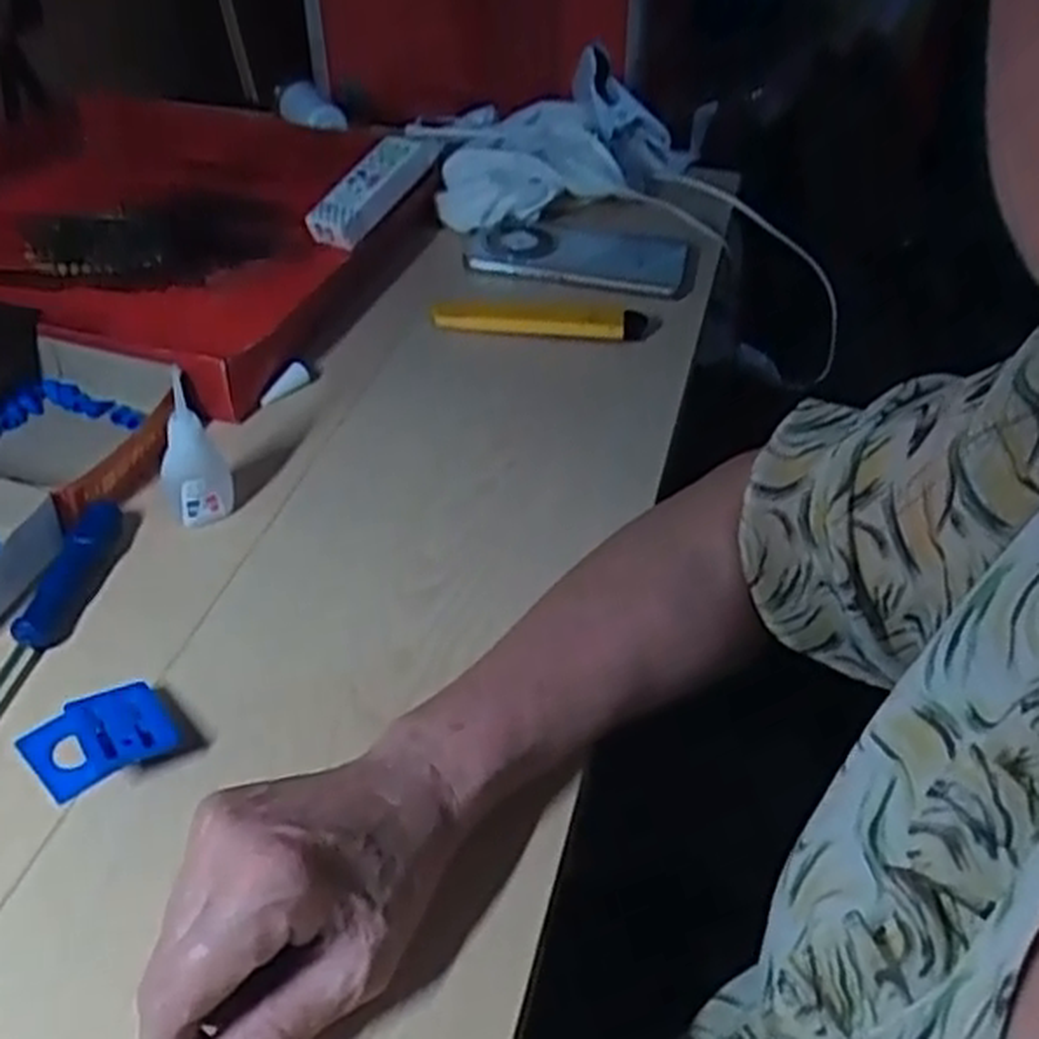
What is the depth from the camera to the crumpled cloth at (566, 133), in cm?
92.9
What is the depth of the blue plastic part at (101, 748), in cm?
42.5
